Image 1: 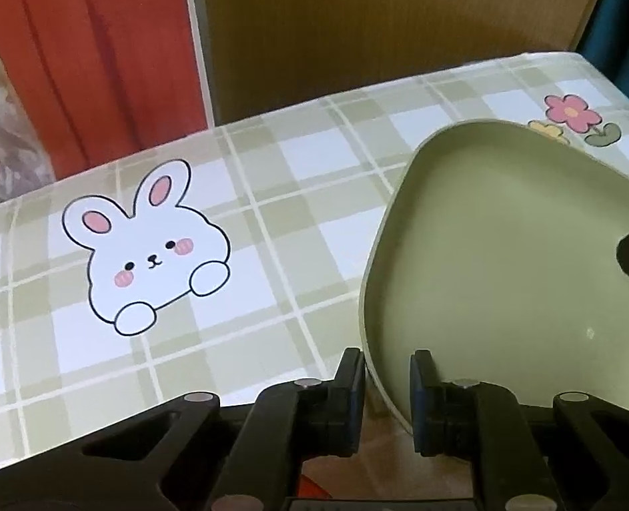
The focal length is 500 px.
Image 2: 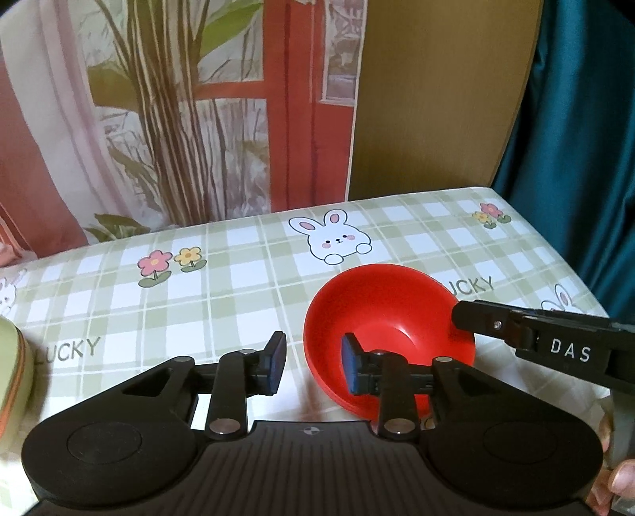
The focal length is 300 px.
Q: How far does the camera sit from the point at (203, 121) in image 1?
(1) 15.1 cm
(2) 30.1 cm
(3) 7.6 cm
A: (2)
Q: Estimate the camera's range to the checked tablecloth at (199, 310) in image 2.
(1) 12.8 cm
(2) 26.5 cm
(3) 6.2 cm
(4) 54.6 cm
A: (2)
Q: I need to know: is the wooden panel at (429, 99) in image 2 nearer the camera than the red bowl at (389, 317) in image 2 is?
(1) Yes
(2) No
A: (2)
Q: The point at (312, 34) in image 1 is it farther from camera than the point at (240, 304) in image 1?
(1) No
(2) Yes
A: (2)
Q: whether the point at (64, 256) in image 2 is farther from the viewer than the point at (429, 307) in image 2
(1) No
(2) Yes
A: (2)
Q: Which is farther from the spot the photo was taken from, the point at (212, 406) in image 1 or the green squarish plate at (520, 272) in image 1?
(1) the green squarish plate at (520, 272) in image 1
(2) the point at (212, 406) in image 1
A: (1)
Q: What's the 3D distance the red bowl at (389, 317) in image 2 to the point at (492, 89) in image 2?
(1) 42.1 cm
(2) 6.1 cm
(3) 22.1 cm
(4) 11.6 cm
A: (1)
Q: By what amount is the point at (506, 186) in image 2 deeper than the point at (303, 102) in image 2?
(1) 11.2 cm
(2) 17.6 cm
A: (2)
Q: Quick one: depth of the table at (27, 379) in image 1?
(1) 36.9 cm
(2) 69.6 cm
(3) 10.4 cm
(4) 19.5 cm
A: (4)
